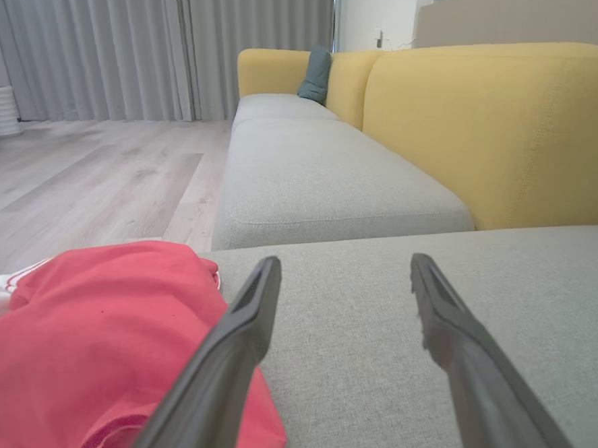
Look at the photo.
Question: Distance of the spot at (191,109) from camera < 7.9 m?
Answer: Yes

Question: If you stretched a string from the spot at (325,69) straight to the spot at (133,301), how long would it be? No need to be exact. Reply in plain English.
Answer: Just about 2.3 m.

Question: Looking at this photo, what's the depth of the red garment at (81,344)? No need to be exact. Reply in plain English.
Answer: Its depth is about 0.2 m.

